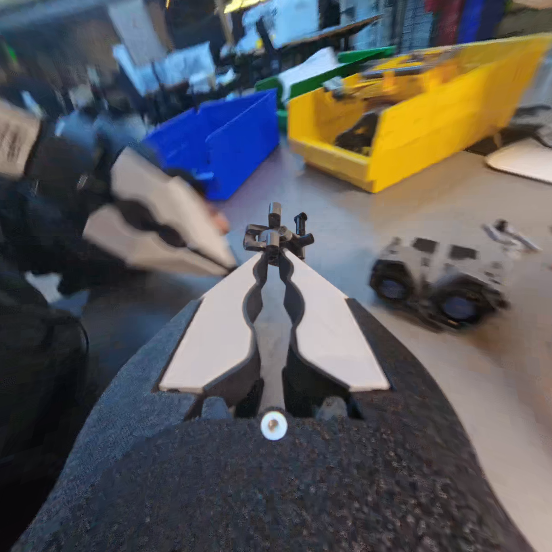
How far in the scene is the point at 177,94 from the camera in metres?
2.267

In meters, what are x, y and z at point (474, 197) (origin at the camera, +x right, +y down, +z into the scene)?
(0.237, -0.094, 0.276)

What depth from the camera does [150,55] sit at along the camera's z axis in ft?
5.423

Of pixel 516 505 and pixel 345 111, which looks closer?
pixel 516 505

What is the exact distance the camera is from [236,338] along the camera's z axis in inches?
3.05

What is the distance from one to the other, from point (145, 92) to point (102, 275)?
267.2 centimetres

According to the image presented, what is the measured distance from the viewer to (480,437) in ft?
0.441

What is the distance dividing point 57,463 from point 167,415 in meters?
0.185

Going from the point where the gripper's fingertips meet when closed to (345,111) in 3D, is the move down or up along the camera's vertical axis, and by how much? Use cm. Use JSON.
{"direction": "up", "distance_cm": 29.3}

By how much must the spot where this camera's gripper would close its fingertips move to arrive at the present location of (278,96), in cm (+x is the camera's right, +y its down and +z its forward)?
(0.6, -50.6, 52.0)

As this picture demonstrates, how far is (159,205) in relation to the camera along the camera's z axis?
0.136 m

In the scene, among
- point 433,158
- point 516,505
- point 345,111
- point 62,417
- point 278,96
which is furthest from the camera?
point 278,96

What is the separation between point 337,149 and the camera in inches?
13.02

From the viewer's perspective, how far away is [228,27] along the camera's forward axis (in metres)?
4.917

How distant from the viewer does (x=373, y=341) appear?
0.077 metres

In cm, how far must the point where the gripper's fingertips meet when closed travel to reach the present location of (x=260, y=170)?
38.7

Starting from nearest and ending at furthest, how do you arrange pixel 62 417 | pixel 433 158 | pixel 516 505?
1. pixel 516 505
2. pixel 62 417
3. pixel 433 158

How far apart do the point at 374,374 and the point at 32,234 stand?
0.357 meters

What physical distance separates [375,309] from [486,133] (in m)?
0.375

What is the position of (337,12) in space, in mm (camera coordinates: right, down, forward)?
(1117, -4772, 4194)

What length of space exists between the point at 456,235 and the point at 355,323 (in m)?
0.233

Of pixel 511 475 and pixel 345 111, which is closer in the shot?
pixel 511 475

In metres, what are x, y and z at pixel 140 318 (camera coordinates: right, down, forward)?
(-0.150, 0.047, 0.257)

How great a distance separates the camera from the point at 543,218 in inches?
9.12

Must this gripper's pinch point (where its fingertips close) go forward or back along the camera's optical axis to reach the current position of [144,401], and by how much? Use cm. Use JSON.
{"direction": "back", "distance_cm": 9.3}

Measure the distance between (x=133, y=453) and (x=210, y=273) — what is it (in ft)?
0.311

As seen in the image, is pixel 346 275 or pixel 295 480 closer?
pixel 295 480
